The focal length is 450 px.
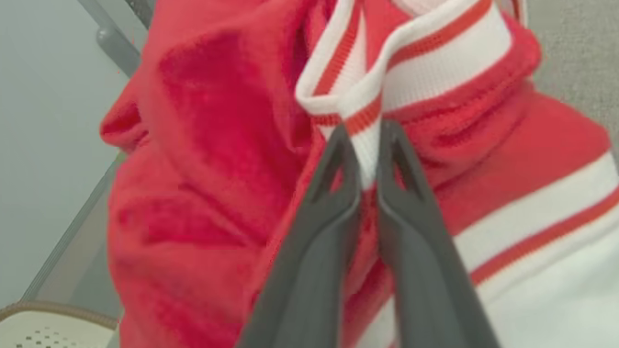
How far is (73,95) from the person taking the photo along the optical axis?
0.743 meters

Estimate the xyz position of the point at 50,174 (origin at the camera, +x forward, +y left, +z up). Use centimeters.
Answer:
(73.0, 39.6, 0.3)

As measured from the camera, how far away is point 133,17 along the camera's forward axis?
845 mm

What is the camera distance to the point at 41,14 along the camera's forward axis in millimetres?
691

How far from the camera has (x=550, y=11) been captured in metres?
0.255

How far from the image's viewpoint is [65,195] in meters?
0.759

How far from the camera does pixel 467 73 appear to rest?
10.5cm

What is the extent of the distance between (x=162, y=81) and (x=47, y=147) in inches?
27.10

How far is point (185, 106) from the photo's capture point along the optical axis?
0.429ft

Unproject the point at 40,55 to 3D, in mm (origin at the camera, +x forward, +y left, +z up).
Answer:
(694, 405, 181)

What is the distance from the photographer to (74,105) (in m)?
0.747

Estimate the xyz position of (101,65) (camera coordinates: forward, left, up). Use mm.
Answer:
(780, 353, 187)

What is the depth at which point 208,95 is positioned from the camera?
0.131 meters
